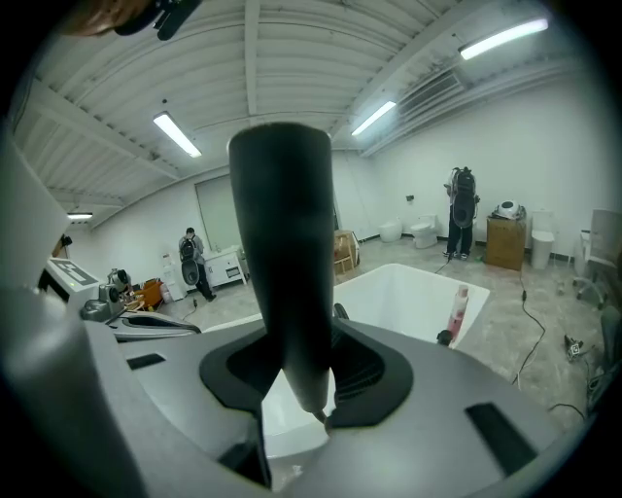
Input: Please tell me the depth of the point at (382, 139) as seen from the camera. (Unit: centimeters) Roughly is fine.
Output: 285 cm.
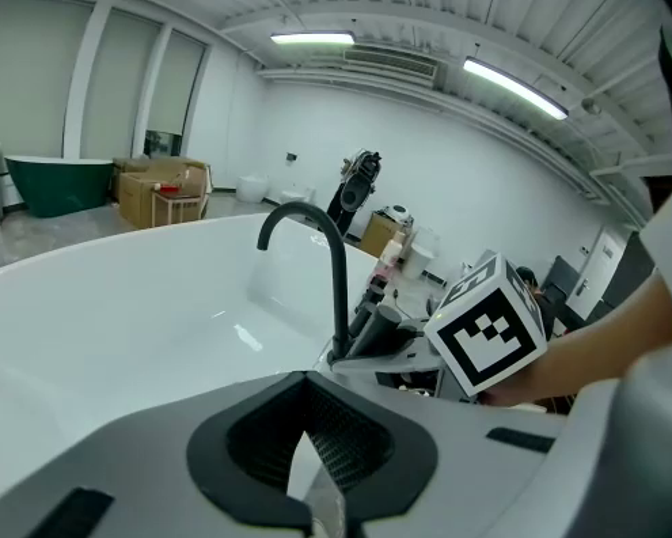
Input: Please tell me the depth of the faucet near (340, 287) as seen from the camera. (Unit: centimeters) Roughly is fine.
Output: 34 cm.
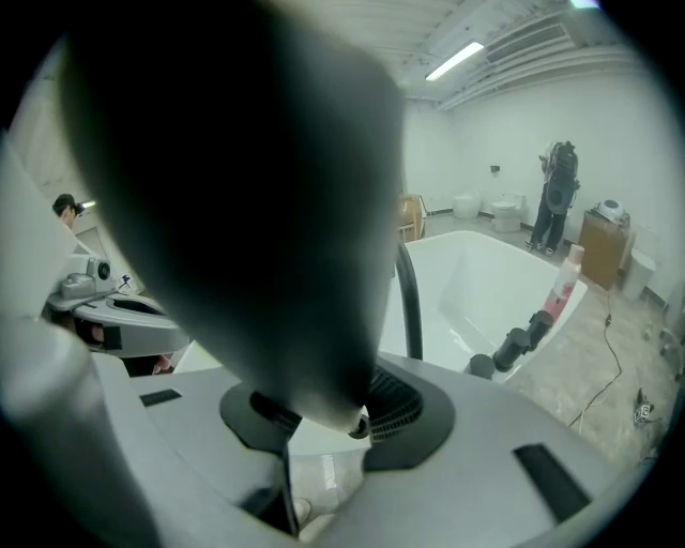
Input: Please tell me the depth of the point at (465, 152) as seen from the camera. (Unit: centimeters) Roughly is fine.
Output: 266 cm.
